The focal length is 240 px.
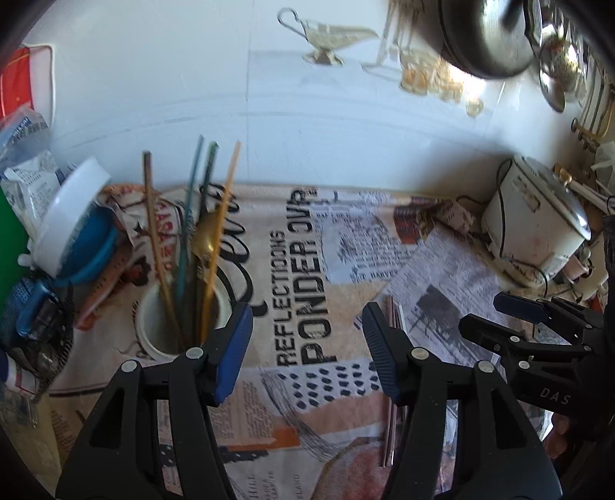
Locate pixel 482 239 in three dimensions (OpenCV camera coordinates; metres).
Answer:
(0.378, -0.018, 0.413)

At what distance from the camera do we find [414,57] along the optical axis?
236mm

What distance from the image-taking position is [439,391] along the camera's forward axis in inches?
2.17

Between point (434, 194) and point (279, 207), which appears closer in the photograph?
point (279, 207)

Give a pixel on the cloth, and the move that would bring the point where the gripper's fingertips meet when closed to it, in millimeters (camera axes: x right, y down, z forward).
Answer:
[308, 385], offset (0, 121, 105)

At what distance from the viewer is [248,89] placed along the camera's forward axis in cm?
26.1

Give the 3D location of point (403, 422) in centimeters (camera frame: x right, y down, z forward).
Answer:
(11.3, 20.8, 20.8)

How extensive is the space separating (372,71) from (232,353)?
359 millimetres

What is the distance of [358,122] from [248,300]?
0.304 m

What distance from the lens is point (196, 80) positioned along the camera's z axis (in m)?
0.233

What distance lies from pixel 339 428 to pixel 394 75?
46.3cm

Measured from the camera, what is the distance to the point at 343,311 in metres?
0.303

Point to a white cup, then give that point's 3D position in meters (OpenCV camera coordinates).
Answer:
(181, 323), at (-0.126, 0.075, 0.202)

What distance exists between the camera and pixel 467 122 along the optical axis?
1.050ft

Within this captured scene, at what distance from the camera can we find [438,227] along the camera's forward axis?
450 mm

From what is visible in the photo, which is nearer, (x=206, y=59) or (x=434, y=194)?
(x=206, y=59)

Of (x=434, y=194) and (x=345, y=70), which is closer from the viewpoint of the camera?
(x=345, y=70)

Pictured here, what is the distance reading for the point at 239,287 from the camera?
30.9 centimetres

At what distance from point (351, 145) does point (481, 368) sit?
358 mm

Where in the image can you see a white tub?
(69, 215)
